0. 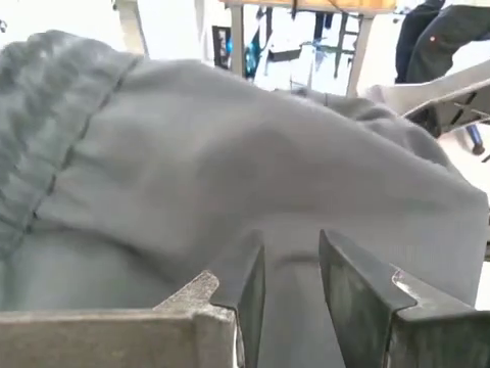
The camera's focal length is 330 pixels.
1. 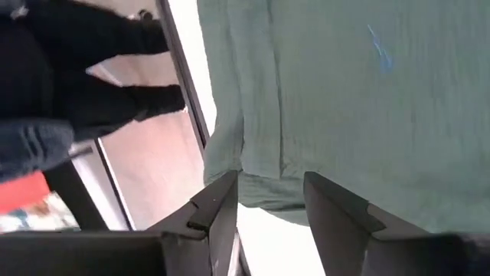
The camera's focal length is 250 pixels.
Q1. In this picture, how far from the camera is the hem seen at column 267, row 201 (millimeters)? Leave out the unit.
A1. 268

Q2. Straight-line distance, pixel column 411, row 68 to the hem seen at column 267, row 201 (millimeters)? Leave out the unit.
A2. 179

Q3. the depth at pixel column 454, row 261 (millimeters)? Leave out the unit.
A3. 37

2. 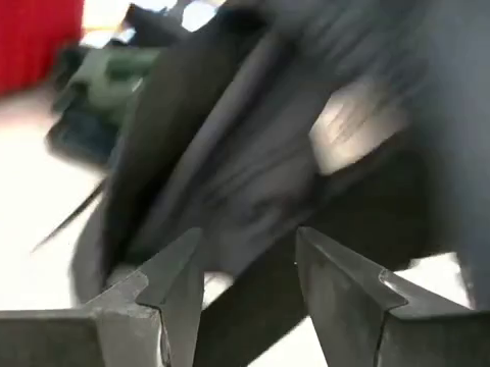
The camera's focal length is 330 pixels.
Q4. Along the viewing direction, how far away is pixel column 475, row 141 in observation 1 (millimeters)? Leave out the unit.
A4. 184

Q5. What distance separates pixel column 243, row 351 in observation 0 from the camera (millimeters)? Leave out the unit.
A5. 67

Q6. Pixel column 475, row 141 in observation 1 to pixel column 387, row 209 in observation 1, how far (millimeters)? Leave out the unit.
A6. 86

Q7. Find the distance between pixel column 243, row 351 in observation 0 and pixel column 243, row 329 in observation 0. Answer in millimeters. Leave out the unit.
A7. 5

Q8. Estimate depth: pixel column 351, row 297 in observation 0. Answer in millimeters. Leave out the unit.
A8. 76

